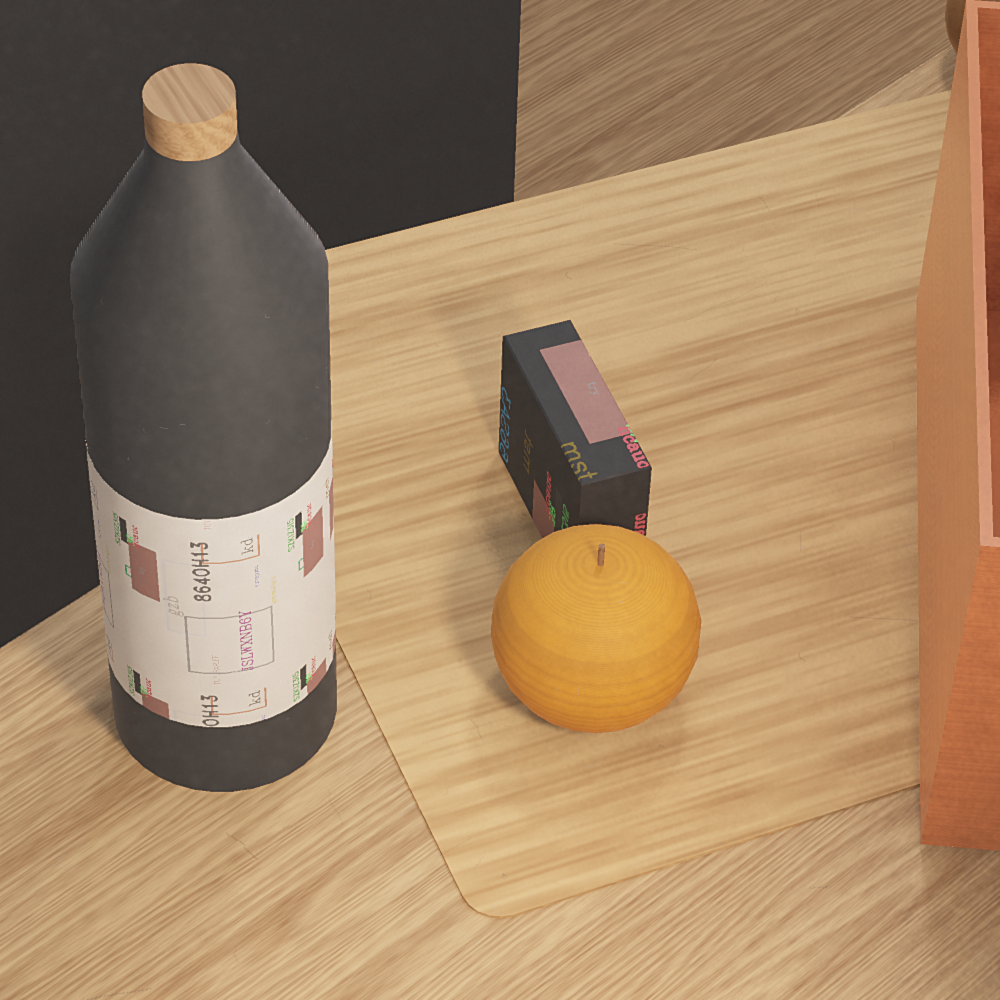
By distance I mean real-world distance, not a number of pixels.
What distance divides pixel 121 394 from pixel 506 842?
24.9 cm

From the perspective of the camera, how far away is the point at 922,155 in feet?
4.910

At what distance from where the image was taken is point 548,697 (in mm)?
1219

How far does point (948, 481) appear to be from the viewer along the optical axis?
122.5 cm

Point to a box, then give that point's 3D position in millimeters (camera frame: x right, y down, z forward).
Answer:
(568, 435), at (27, -26, 1270)

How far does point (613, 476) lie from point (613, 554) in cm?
4.6

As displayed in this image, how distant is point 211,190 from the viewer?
1.047 m

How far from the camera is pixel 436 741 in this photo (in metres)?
1.253

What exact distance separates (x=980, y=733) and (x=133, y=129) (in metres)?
0.711

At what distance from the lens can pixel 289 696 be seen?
1.208 m

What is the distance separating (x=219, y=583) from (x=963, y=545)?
267mm

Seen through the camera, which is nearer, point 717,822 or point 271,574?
point 271,574

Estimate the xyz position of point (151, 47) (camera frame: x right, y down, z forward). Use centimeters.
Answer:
(-18.3, -23.7, 168.3)

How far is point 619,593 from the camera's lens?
1210 mm

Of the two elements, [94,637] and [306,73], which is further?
[306,73]

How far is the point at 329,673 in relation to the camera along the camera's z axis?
123.1cm

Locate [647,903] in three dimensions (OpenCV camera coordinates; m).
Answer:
(0.055, 0.151, 1.204)

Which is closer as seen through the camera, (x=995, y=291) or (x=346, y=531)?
(x=346, y=531)
